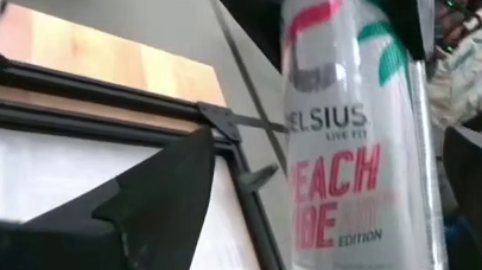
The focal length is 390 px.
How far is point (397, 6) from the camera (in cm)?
13.4
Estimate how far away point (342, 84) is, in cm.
13.3
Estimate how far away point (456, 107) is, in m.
4.03
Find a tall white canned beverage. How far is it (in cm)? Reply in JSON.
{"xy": [367, 223], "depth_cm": 12.2}
